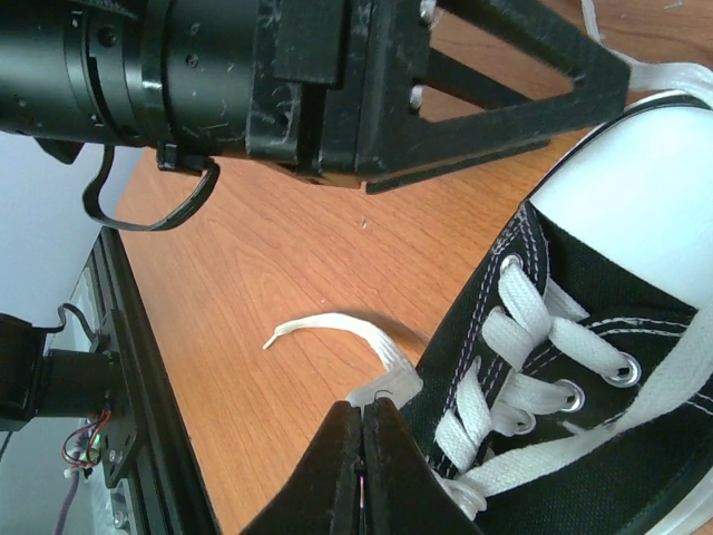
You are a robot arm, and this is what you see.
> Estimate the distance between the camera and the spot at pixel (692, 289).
around 105 millimeters
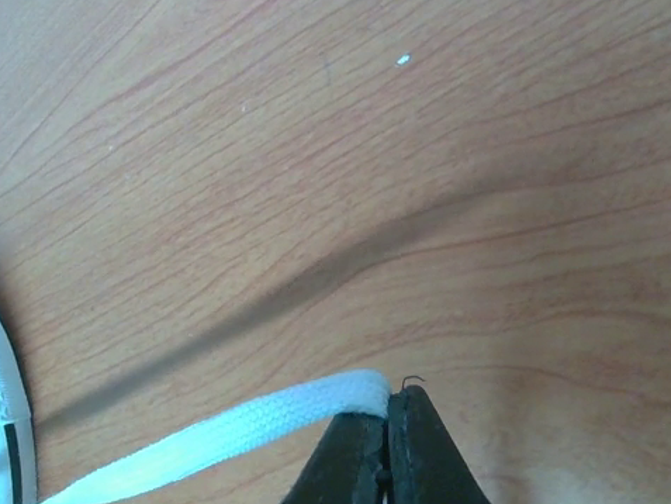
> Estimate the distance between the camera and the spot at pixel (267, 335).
around 168 millimeters
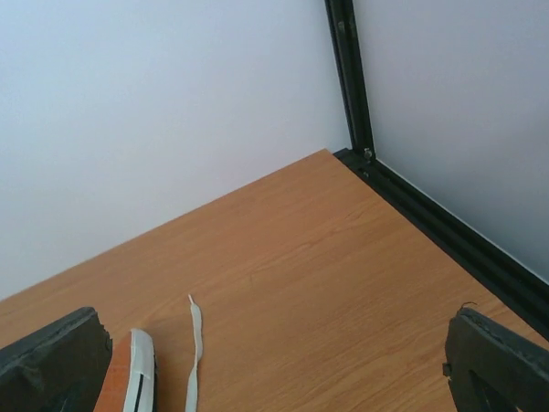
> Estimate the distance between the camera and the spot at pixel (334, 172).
around 575 millimeters
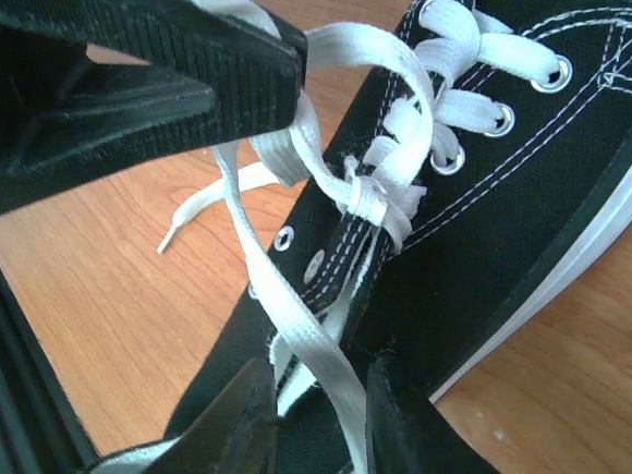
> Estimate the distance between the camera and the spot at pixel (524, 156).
around 111 millimeters
